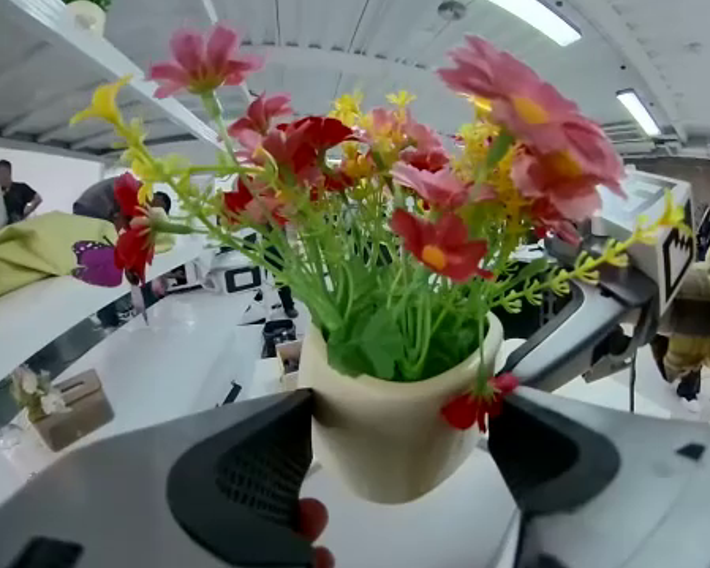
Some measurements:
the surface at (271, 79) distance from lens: 99 in
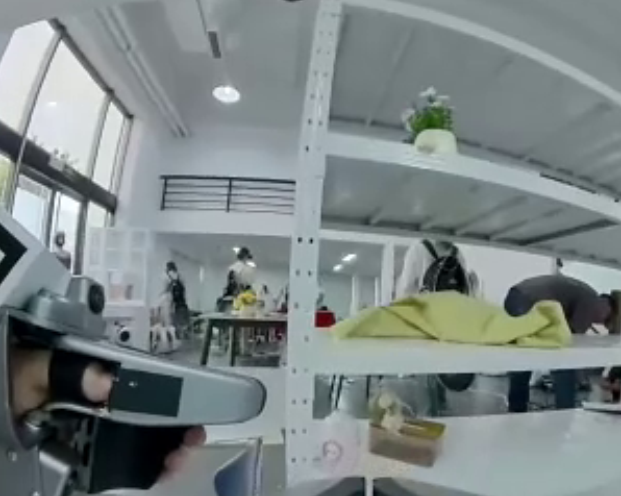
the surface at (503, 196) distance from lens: 30 in
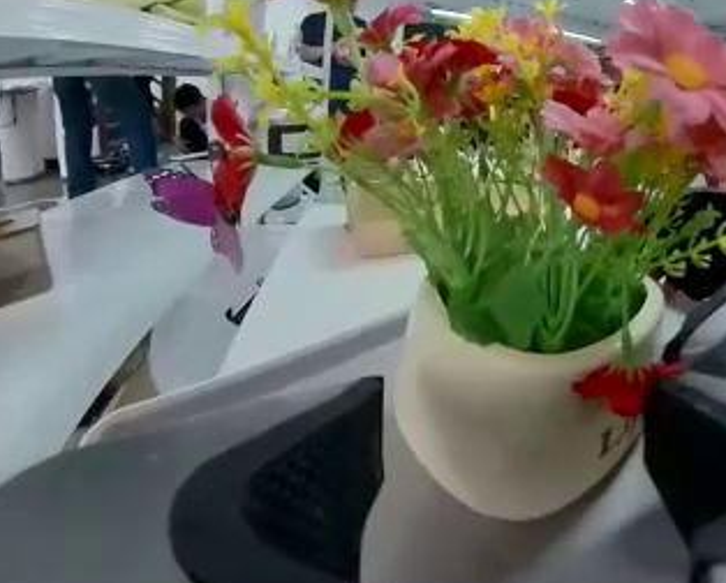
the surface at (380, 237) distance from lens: 15 in
